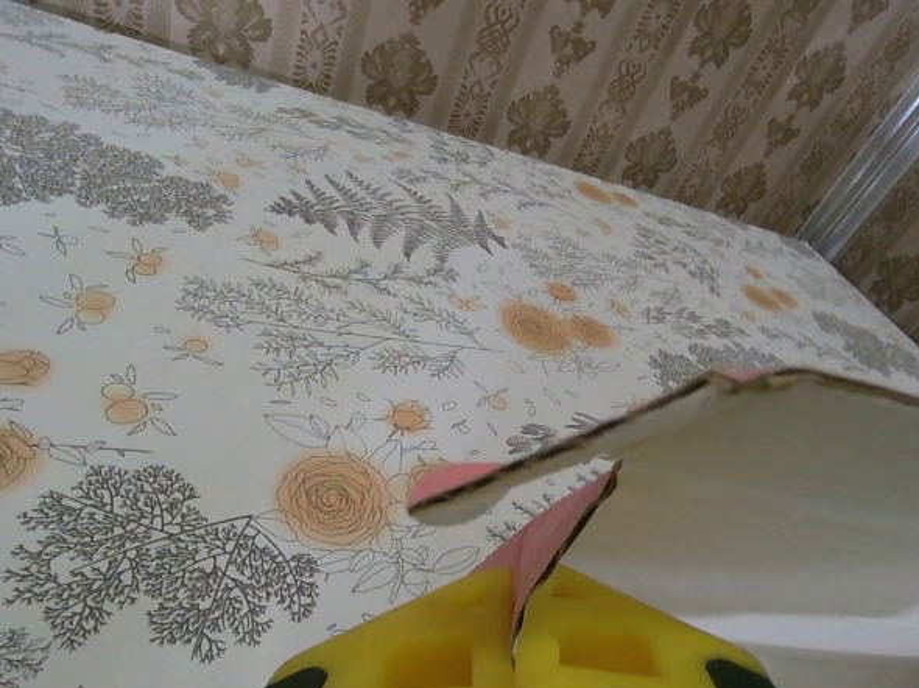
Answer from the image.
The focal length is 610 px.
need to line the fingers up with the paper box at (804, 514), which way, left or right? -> In the photo, the paper box at (804, 514) is found to the right of the gripper.
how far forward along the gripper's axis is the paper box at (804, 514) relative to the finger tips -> Projected onto the approach axis, the distance from the fingertips to the paper box at (804, 514) comes to 13 millimeters.
